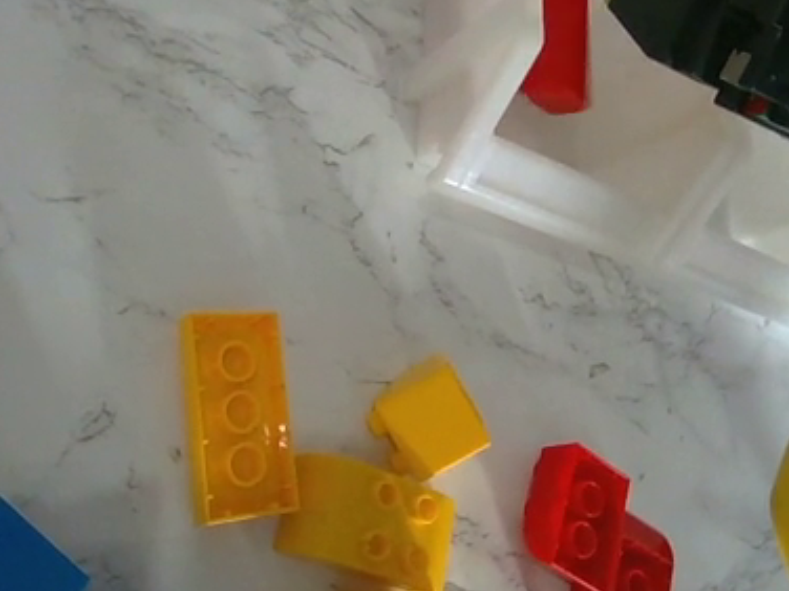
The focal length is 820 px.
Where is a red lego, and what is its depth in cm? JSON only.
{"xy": [555, 86], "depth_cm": 36.2}
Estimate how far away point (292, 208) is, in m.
0.31
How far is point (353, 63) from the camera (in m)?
0.35
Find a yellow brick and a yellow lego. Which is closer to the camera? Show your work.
Yellow brick: at (429, 418), depth ≈ 28.3 cm
Yellow lego: at (242, 455), depth ≈ 25.5 cm
Comparison: 25.5 < 28.3
Closer to the camera: yellow lego
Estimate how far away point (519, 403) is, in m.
0.34
